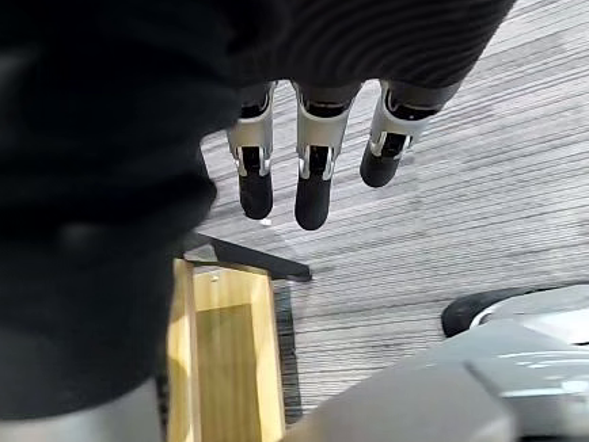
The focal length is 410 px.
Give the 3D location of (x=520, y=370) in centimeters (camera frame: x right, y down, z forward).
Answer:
(7.4, 5.0, 13.4)

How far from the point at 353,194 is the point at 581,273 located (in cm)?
28.8

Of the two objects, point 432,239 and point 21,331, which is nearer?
point 21,331

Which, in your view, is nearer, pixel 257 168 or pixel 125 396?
pixel 125 396

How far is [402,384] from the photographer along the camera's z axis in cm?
13.7

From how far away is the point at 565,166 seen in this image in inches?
19.14

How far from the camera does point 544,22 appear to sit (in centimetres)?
52.6

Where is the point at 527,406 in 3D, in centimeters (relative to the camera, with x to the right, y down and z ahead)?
(6.5, 5.2, 11.4)

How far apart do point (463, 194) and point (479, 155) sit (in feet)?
0.178

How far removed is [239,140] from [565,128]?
0.504 metres

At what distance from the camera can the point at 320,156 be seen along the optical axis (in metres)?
0.145

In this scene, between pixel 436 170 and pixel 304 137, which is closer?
pixel 304 137

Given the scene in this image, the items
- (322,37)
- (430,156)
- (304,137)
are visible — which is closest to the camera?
(322,37)

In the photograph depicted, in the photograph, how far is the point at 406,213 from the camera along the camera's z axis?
55.6 cm

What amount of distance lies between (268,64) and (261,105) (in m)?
0.038

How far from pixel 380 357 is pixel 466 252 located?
0.175 m

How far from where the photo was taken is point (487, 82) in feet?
1.782

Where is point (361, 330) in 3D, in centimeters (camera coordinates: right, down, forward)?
(9.2, 15.0, 55.5)

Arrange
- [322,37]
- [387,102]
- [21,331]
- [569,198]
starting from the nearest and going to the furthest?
[21,331], [322,37], [387,102], [569,198]

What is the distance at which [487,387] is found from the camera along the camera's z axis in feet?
0.406

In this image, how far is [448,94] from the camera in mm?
103

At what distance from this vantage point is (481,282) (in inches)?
19.77

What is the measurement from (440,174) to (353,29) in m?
0.514
